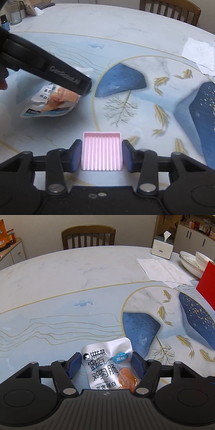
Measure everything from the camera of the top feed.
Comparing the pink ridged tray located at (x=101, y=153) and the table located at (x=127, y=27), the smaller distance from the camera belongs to the pink ridged tray.
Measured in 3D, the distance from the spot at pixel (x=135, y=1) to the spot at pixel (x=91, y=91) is 1116 millimetres.
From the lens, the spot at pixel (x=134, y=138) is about 181 millimetres away.
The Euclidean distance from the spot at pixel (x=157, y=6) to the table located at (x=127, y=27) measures 840 millimetres.
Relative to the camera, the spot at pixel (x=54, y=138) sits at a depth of 176 millimetres.
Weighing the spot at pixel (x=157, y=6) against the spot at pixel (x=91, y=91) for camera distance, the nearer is the spot at pixel (x=91, y=91).
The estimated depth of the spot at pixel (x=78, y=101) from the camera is 207 millimetres.
